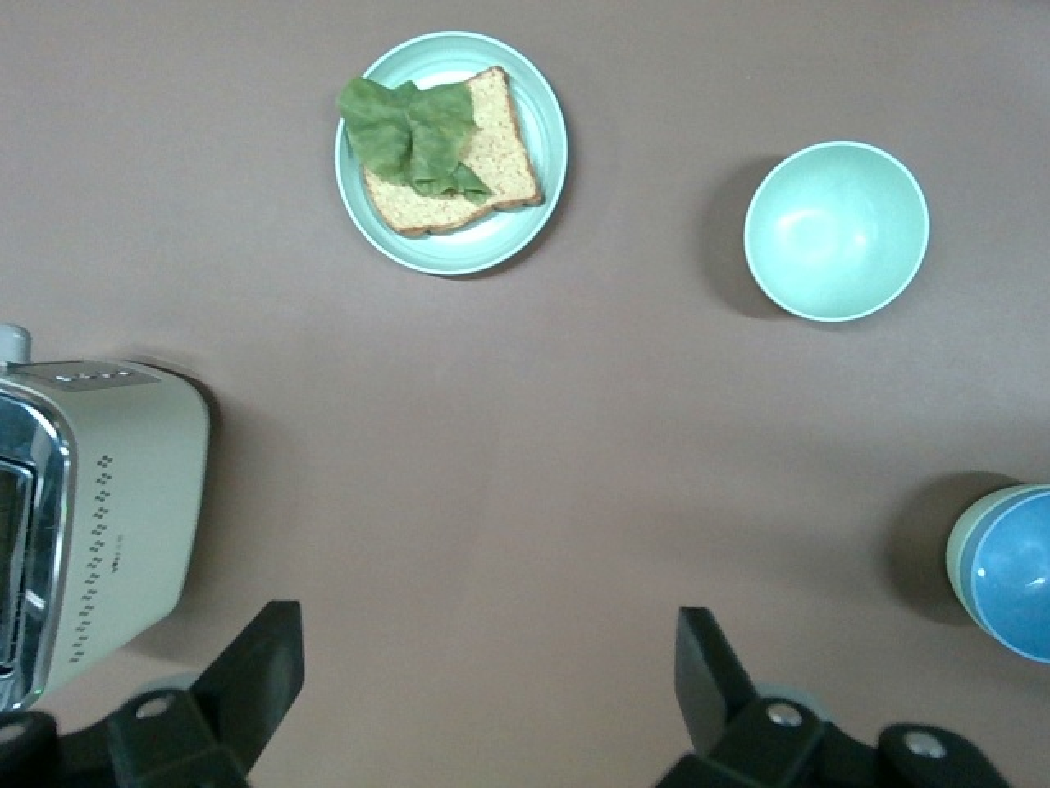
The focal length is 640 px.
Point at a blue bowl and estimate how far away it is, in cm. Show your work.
Position in the image: (1004, 568)
Opposite edges: (997, 491), (997, 639)
Size in the image = 639 - 491 = 148 px
Physical size ≈ 11.2 cm
Depth = focal length × physical size / size in the image = 640 × 11.2 / 148 = 48.4 cm
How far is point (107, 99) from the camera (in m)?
0.582
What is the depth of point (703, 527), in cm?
56.7
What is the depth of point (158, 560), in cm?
55.3
